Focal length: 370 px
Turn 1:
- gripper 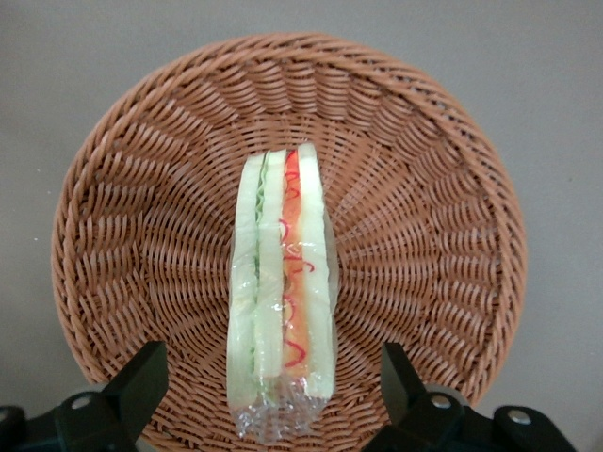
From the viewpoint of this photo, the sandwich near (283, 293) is 6.7 inches away.
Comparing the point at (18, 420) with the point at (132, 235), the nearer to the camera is the point at (18, 420).
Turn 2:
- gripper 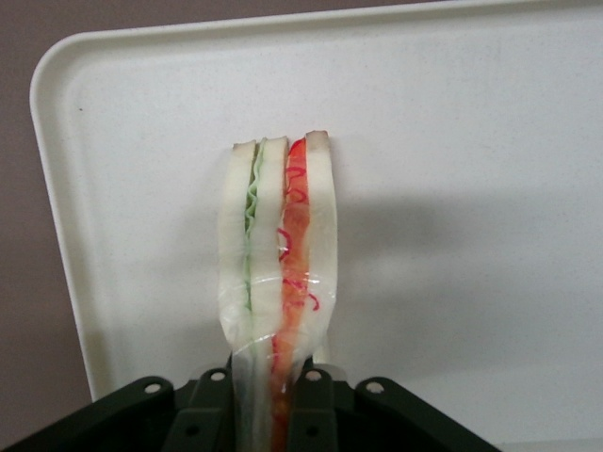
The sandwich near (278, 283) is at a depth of 5.6 inches.
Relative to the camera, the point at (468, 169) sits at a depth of 7.6 inches.
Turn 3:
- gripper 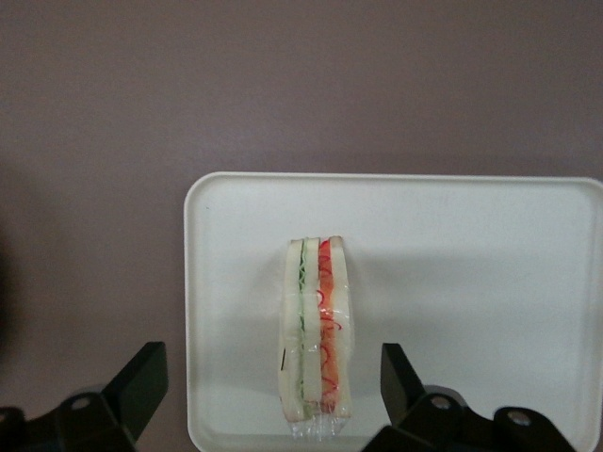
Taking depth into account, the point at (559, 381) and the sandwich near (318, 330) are 9.7 inches apart.
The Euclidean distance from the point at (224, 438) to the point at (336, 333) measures 6.9 inches.
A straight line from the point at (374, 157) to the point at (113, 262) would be 10.1 inches long.
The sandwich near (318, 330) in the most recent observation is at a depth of 10.5 inches.
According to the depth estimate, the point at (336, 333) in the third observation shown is 10.5 inches from the camera.
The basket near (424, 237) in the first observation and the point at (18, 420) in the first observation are 9.3 inches apart.
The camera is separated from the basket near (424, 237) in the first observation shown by 10.3 inches.
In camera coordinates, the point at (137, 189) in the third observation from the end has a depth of 9.9 inches.
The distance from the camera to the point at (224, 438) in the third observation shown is 13.5 inches.
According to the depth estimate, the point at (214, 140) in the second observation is 7.5 inches from the camera.
